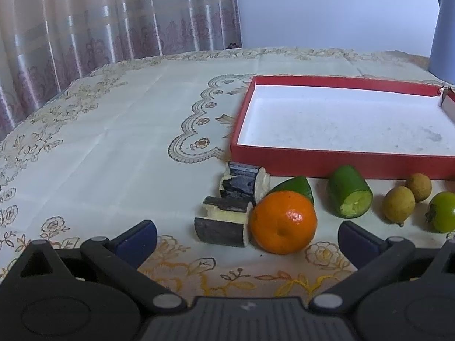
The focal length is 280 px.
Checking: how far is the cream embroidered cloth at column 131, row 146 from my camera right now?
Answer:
31.7 centimeters, roughly.
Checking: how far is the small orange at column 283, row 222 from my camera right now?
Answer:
16.7 centimeters, roughly.
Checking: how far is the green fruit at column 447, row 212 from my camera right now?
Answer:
17.0 centimeters, roughly.
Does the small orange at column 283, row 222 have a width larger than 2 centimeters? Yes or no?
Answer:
yes
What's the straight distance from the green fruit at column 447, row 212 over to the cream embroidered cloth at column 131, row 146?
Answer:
About 33.7 centimeters.
